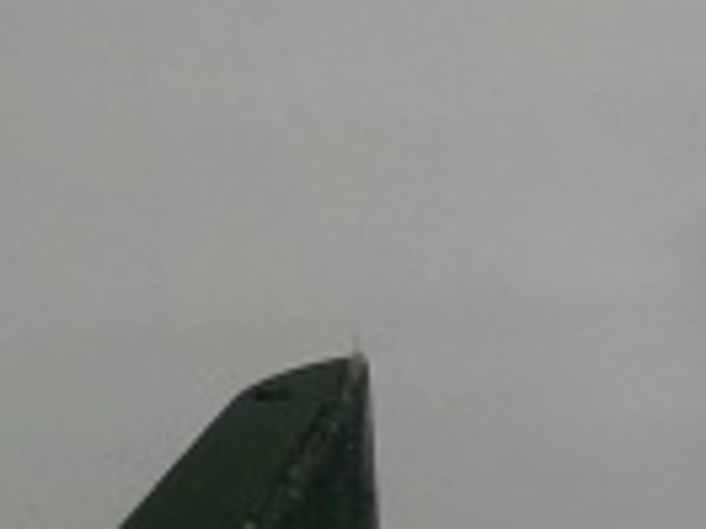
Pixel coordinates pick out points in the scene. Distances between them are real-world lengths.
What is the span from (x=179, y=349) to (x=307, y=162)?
0.054m

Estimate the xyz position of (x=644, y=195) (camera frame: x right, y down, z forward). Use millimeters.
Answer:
(62, -15, 242)

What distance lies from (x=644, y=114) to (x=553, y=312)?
66 mm

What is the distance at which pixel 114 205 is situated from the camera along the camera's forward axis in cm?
24.1

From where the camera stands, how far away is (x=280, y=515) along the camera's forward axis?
79 mm

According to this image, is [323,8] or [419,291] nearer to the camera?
[419,291]

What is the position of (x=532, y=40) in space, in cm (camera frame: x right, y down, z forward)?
(4.4, -5.4, 28.0)

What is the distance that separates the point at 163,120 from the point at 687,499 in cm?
13.7

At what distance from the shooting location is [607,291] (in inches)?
8.79

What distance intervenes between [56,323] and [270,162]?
5.6 cm

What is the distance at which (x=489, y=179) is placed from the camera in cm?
24.5

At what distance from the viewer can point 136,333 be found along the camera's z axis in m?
0.218

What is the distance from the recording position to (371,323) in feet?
0.716

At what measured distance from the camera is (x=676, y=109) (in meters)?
0.262

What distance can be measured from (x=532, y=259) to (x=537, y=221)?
0.035ft

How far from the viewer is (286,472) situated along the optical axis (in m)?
0.082

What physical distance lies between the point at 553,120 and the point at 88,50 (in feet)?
0.339

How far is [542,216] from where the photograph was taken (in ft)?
0.780

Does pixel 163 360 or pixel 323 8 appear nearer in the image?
pixel 163 360

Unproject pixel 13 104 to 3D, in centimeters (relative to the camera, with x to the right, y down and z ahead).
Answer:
(-6.8, -3.3, 26.4)
